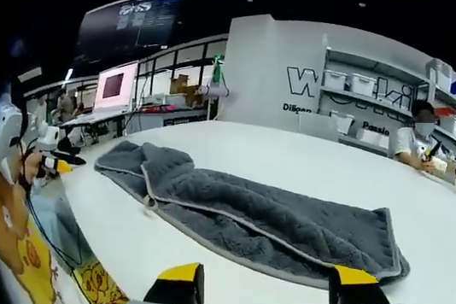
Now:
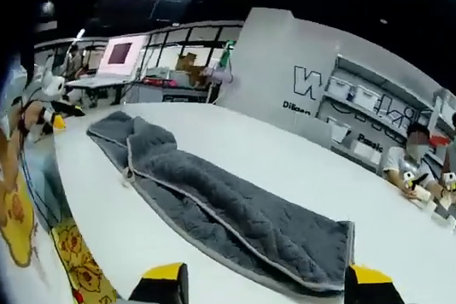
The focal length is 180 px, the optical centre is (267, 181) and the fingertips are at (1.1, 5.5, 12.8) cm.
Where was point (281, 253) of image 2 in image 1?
[333, 252]
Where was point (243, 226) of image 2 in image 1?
[288, 233]
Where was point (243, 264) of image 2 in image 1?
[297, 272]
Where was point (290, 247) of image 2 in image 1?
[341, 244]
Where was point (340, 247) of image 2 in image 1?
[382, 234]
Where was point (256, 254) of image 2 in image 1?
[309, 259]
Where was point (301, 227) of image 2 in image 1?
[341, 223]
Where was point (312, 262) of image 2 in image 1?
[364, 254]
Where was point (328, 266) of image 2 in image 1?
[377, 255]
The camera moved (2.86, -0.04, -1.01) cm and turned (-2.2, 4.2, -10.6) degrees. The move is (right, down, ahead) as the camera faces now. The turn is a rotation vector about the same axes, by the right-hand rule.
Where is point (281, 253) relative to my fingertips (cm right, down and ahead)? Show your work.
Match in image 1: (333, 252)
Lens distortion: too large to triangulate
Estimated depth ≈ 19.6 cm
Right of the camera ≈ 1.6 cm
Down from the camera ≈ 8.3 cm
From the fingertips = (right, down, depth) - fingertips = (1.6, 8.3, 19.6) - (1.1, 5.5, 12.8) = (0.5, 2.8, 6.8) cm
Between the fingers? no
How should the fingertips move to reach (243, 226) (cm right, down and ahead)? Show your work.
Match in image 1: (288, 233)
Lens distortion: small
With the camera's turn undone = (288, 233) rotated by (2.2, -4.2, 10.6) degrees = (266, 227)
Shift in x = 266 - 243 = 23 px
Pixels from centre = 266 - 267 = -1 px
Depth = (focal length * move right - pixels from centre * move ahead) / shift = (180 * 2.86 - (-1) * (-1.01)) / 23 = (514.8 - 1.01) / 23 = 513.79 / 23 = 22.3 cm
Right of the camera ≈ -3.0 cm
Down from the camera ≈ 5.8 cm
From the fingertips = (right, down, depth) - fingertips = (-3.0, 5.8, 22.3) - (1.1, 5.5, 12.8) = (-4.1, 0.3, 9.5) cm
Between the fingers? no
